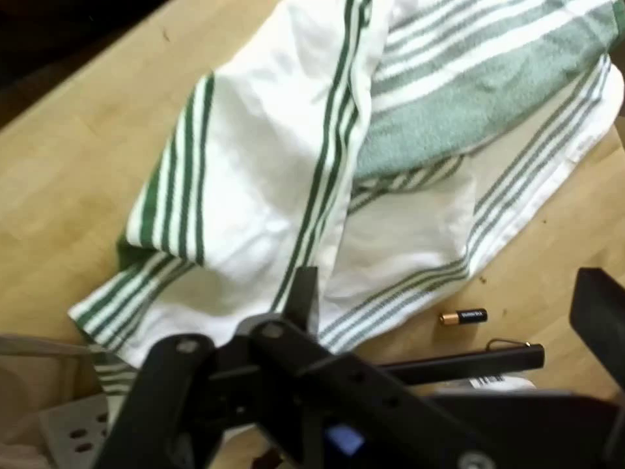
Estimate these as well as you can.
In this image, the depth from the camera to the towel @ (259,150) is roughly 13.8 inches.
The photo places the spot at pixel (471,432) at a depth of 2.9 inches.
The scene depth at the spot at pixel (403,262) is 15.9 inches.
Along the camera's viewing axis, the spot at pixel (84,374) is 17.3 inches out.
